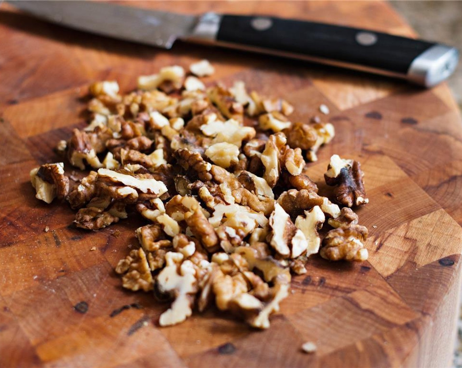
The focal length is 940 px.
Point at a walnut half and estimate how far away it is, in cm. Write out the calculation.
Location: (345, 244)
Edges: (320, 251), (367, 237)
Apparent size = √((367 - 320)² + (251 - 237)²) = 49 px
Physical size ≈ 1.9 cm
Depth = focal length × physical size / apparent size = 940 × 1.9 / 49 = 36.4 cm
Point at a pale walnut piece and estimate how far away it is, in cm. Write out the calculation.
Location: (177, 287)
Edges: (175, 324), (178, 253)
Apparent size = √((178 - 175)² + (324 - 253)²) = 71 px
Physical size ≈ 2.5 cm
Depth = focal length × physical size / apparent size = 940 × 2.5 / 71 = 33.1 cm
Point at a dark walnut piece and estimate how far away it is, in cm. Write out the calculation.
Location: (346, 181)
Edges: (333, 155), (359, 205)
Apparent size = √((359 - 333)² + (205 - 155)²) = 56 px
Physical size ≈ 2.2 cm
Depth = focal length × physical size / apparent size = 940 × 2.2 / 56 = 36.9 cm
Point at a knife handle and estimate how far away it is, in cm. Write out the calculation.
Location: (336, 46)
Edges: (199, 22), (454, 65)
Apparent size = √((454 - 199)² + (65 - 22)²) = 259 px
Physical size ≈ 12.2 cm
Depth = focal length × physical size / apparent size = 940 × 12.2 / 259 = 44.3 cm
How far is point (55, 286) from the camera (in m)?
0.346
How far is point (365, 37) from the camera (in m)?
0.439
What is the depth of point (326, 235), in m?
0.359
